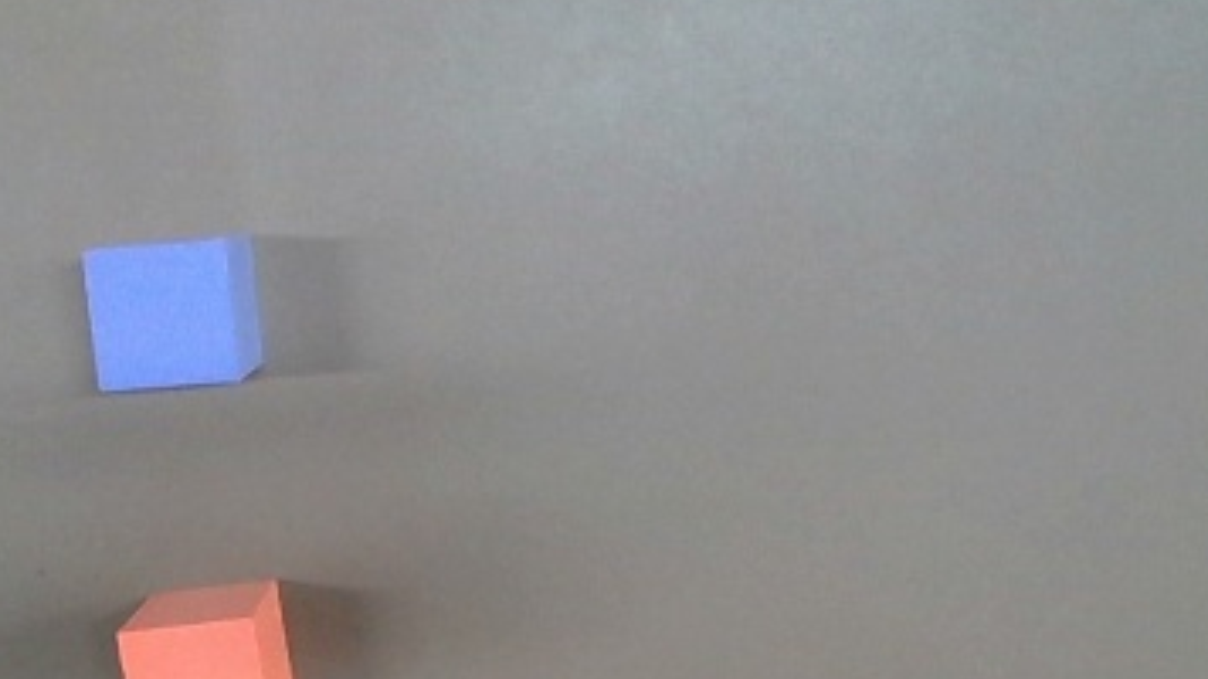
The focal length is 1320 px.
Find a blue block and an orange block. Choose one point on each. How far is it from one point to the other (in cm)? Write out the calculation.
Blue block: pixel (171, 303), depth ~ 54.7 cm
Orange block: pixel (208, 677), depth ~ 58.1 cm
Difference in the image plane ~ 16.2 cm
Depth difference = 58.1 - 54.7 = 3.4 cm
Straight-line distance = sqrt(difference in the image plane**2 + depth difference**2) = sqrt(16.2**2 + 3.4**2) = 16.6 cm
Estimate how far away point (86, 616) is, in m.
0.636
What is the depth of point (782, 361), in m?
0.606
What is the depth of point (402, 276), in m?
0.600
